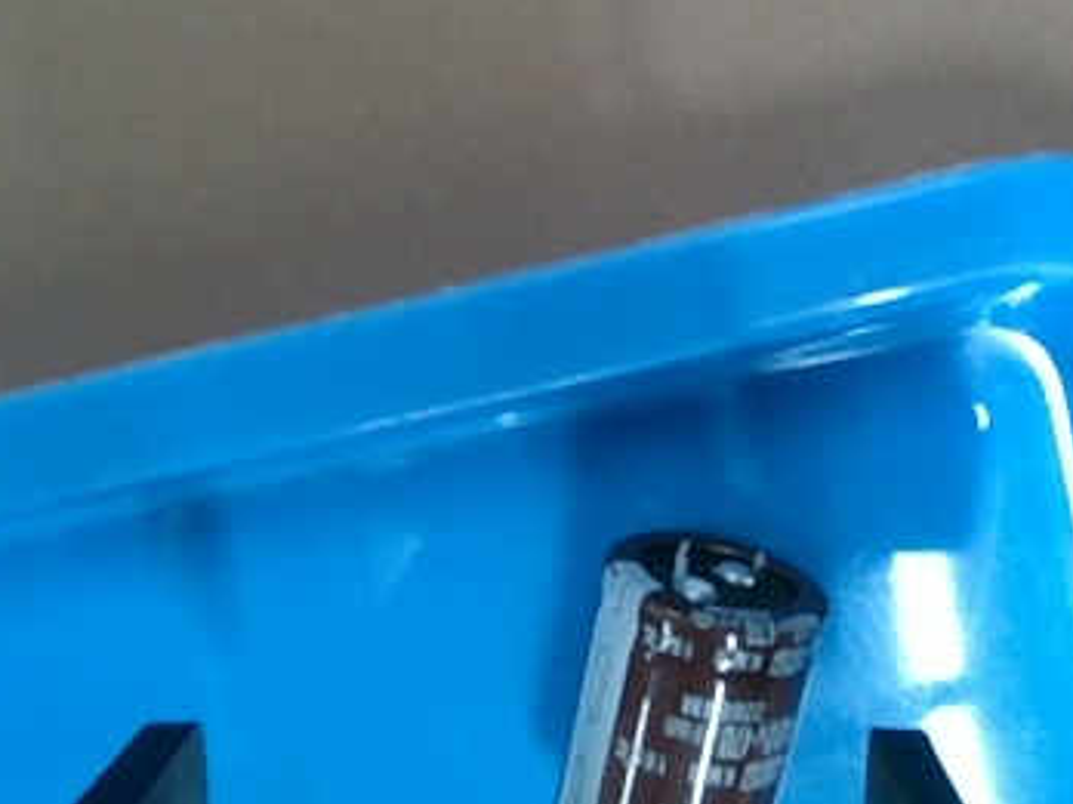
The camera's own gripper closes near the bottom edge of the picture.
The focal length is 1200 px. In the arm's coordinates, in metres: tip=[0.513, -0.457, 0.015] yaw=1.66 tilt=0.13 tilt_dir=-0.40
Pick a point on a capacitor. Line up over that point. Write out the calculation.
Capacitor: at (707, 626)
Spot straight below the gripper: (550, 732)
Offset right in the image ≈ 0.024 m
Offset up in the image ≈ 0.031 m
Image right, in the arm's axes = (cos(yaw), sin(yaw)) = (cos(1.66), sin(1.66)) = (-0.089, 0.996)
Image up, in the arm's axes = (-sin(yaw), cos(yaw)) = (-0.996, -0.089)
Move = offset right × image right + offset up × image up = 0.024 × (-0.089, 0.996) + 0.031 × (-0.996, -0.089) = (-0.033, 0.021) m
Goal = tip + move = (0.513, -0.457) + (-0.033, 0.021) = (0.480, -0.436) m
Length of the move = √((-0.033)² + 0.021²) = 0.039 m
Lined up before moving (within 0.02 m)? 0.039 ≥ 0.02, so no
